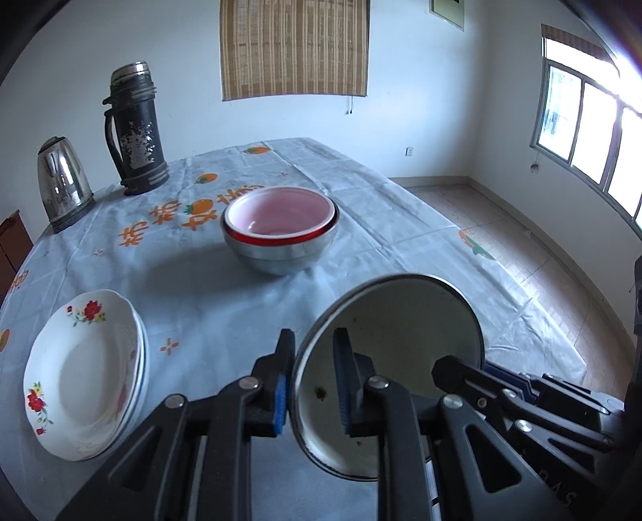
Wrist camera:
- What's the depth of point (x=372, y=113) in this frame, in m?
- 1.812 m.
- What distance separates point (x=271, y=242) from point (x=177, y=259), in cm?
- 16.2 cm.
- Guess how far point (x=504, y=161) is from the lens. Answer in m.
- 2.113 m.
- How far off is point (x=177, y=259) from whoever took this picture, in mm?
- 288 mm.
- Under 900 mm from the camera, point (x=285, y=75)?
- No.
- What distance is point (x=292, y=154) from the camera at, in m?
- 0.611 m.
